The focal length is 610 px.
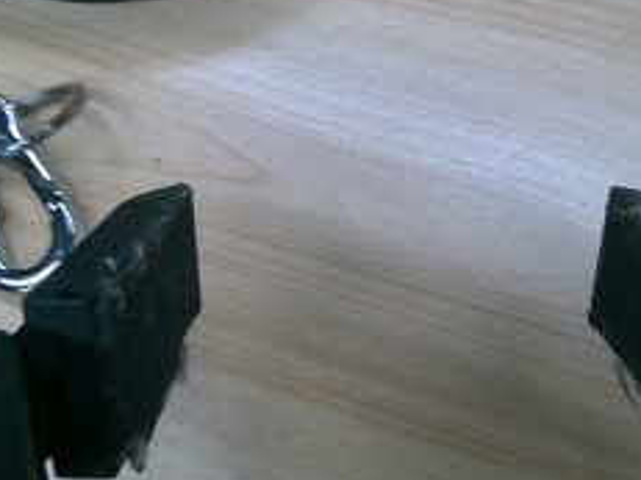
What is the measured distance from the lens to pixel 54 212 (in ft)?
0.433

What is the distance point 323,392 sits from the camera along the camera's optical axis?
123 mm

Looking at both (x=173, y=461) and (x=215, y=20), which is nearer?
(x=173, y=461)

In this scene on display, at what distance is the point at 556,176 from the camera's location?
129 millimetres

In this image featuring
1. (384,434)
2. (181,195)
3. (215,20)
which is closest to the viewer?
(181,195)

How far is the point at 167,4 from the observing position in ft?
0.485

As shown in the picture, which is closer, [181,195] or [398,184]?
[181,195]

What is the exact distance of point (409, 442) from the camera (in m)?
0.119

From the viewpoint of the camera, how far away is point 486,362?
0.121 meters

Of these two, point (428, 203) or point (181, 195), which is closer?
point (181, 195)

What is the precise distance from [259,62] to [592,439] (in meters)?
0.108

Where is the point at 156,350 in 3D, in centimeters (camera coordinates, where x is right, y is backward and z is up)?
(-2.2, -8.2, -1.5)

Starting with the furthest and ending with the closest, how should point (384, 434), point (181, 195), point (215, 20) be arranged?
point (215, 20), point (384, 434), point (181, 195)

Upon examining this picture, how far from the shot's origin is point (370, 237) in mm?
130

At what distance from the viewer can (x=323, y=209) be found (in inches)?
5.20

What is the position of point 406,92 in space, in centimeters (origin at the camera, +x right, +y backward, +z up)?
(2.0, -13.7, 3.4)

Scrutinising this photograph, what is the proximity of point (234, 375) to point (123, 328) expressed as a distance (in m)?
0.056

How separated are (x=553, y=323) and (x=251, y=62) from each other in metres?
0.090

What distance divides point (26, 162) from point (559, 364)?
0.395ft

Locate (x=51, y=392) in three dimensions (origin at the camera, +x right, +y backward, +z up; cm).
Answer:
(-3.0, -6.9, -1.7)

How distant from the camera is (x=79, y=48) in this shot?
147mm

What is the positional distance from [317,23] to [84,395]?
104 mm
